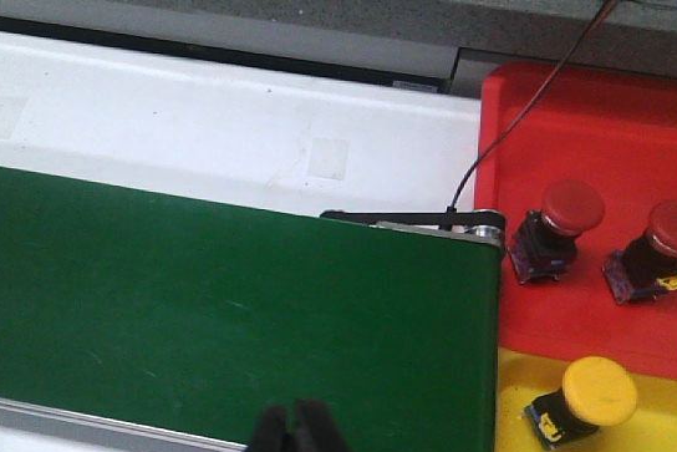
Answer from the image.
**Pushing the red plastic tray at (611, 131) rightward: does that bring it nearer the image centre?**
no

**After a left-right mirror of this image, would the red button at (573, 208) sit in the right or left half?**
left

